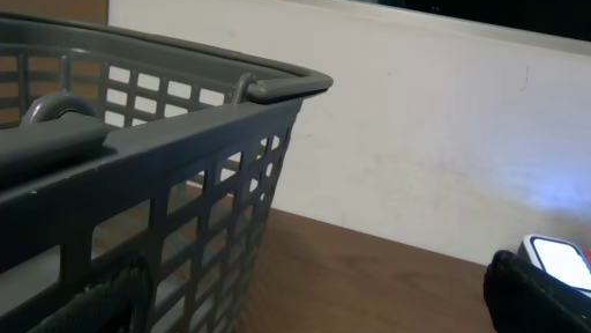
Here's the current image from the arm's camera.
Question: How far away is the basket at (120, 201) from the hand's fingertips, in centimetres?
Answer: 5.0 cm

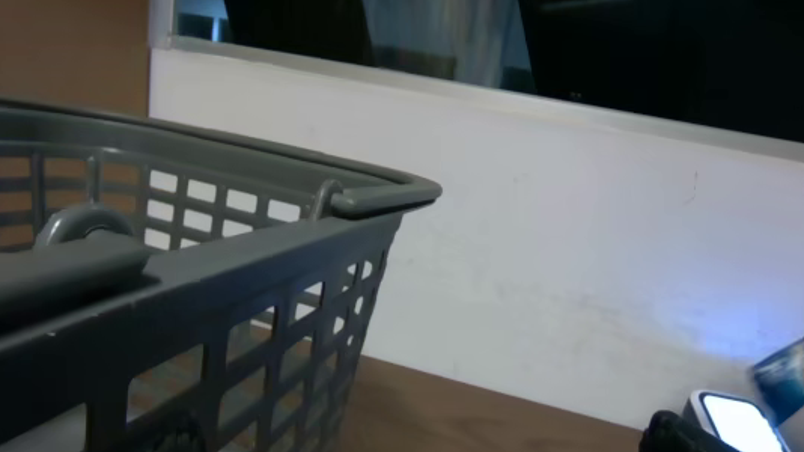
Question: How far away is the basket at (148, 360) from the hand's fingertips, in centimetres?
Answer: 5.2 cm

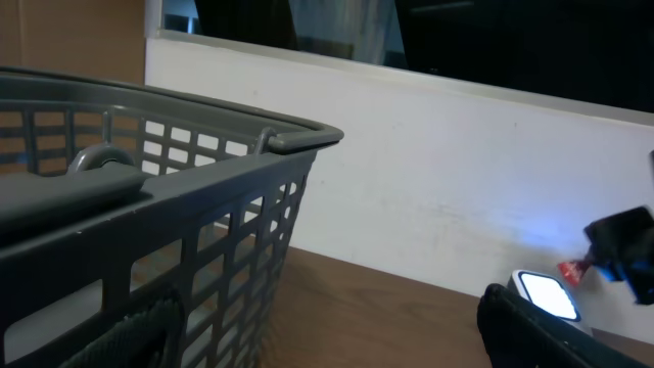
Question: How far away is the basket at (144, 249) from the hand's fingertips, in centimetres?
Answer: 5.1 cm

